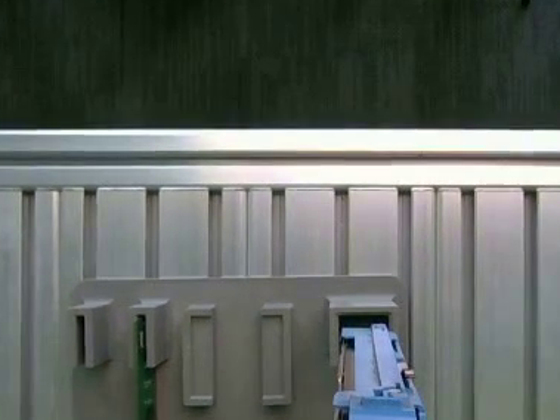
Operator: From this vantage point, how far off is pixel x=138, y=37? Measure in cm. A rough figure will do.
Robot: 125 centimeters
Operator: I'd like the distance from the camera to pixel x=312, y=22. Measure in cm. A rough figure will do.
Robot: 121 centimeters
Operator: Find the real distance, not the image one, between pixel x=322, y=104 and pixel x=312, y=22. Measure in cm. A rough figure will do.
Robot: 17 centimeters
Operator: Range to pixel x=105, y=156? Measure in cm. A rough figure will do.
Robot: 38 centimeters
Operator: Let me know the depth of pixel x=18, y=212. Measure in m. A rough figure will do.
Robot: 0.39 meters
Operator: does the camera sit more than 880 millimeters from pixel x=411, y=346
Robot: No
